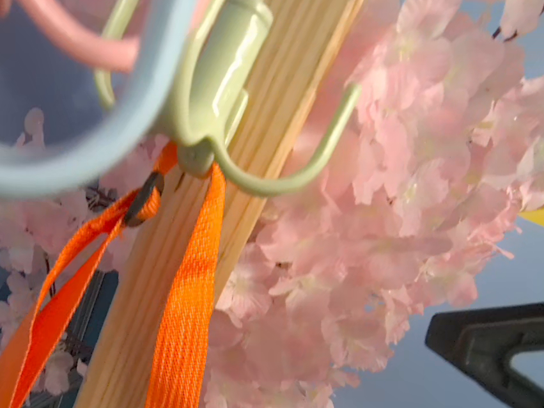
Q: What's nearer the camera in this picture, the spot at pixel (252, 226) or the spot at pixel (539, 77)?
[1] the spot at pixel (252, 226) [2] the spot at pixel (539, 77)
A: [1] the spot at pixel (252, 226)
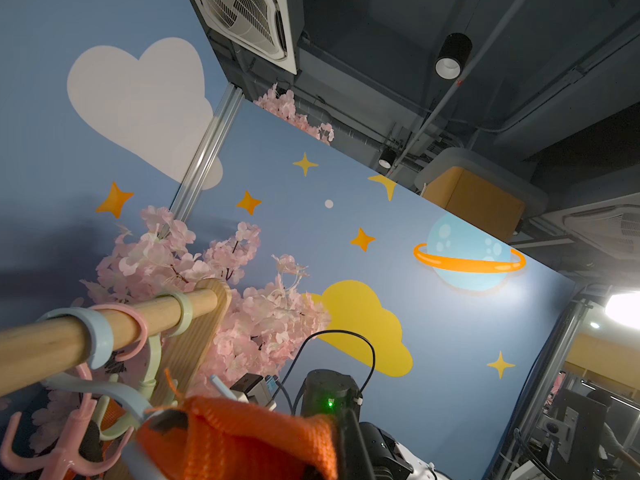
Q: What's nearer the camera in this picture, the spot at pixel (188, 311) or the spot at pixel (473, 257)?
[1] the spot at pixel (188, 311) [2] the spot at pixel (473, 257)
A: [1] the spot at pixel (188, 311)
